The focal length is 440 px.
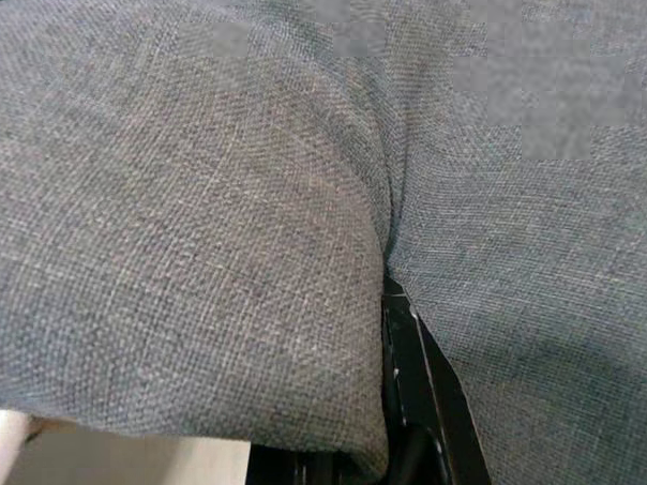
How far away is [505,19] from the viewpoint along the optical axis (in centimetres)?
11.0

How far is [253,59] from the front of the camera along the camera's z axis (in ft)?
0.260

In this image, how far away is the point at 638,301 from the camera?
0.078 meters

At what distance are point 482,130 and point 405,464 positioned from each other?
7.3cm

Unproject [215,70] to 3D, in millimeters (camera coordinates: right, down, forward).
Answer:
(-18, -29, 73)

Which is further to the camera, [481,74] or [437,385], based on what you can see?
[481,74]

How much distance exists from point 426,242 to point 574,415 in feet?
0.141

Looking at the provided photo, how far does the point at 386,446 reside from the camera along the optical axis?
0.210 ft

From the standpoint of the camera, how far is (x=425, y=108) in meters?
0.103

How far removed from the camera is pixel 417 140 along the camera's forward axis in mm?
102

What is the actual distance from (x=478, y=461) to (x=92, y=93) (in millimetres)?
78

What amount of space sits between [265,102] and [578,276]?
67mm

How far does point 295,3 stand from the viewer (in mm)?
96

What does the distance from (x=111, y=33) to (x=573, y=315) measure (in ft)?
0.311

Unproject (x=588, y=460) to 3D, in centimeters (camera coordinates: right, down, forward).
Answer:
(4.5, 3.7, 7.5)

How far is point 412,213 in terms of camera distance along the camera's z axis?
0.100 m

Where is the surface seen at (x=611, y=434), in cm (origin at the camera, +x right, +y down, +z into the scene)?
(4.9, 3.3, 7.5)

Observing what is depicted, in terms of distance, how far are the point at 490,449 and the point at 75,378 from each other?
0.070m

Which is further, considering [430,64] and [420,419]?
[430,64]

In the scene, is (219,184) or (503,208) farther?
(503,208)

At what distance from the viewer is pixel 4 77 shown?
2.50 inches
